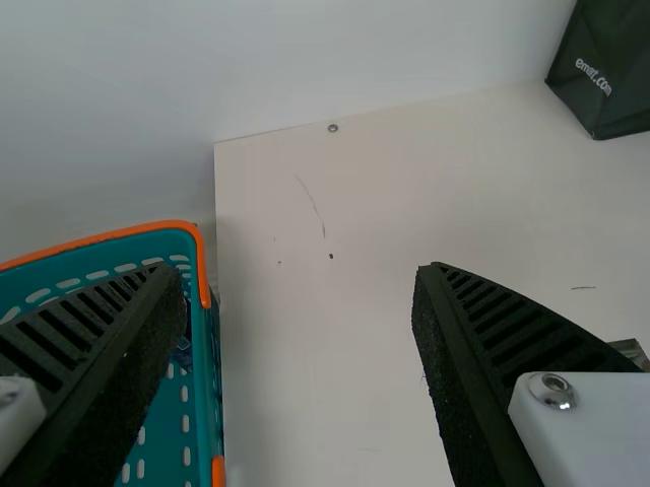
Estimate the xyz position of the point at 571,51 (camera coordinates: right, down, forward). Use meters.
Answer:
(0.316, -0.240, 0.503)

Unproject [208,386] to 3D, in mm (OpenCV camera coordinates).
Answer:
(-95, 121, 322)

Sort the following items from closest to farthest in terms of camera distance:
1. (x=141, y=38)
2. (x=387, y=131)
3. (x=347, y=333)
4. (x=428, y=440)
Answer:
(x=428, y=440) < (x=347, y=333) < (x=141, y=38) < (x=387, y=131)

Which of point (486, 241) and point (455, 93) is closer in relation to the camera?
point (486, 241)

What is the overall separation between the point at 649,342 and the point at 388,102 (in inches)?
15.81

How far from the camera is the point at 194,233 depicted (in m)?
0.404

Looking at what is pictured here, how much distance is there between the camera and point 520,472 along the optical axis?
0.060 m

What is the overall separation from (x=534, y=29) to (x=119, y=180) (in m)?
0.600

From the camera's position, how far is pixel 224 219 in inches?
18.95

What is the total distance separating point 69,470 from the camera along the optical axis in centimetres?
6.4

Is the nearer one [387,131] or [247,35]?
[247,35]

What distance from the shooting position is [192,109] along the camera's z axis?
504 millimetres

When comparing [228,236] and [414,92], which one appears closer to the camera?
[228,236]

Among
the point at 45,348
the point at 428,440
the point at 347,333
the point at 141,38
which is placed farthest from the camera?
the point at 141,38

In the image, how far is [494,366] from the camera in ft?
0.260

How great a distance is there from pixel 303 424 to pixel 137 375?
0.293 meters

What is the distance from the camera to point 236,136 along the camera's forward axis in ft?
1.814

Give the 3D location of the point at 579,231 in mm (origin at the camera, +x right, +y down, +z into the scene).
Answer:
(275, -6, 424)

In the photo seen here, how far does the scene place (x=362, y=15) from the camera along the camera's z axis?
0.447m

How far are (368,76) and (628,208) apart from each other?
0.340 m

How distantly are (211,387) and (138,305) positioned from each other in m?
0.264

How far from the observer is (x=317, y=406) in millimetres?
355

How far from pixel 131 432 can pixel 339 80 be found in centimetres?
49.4
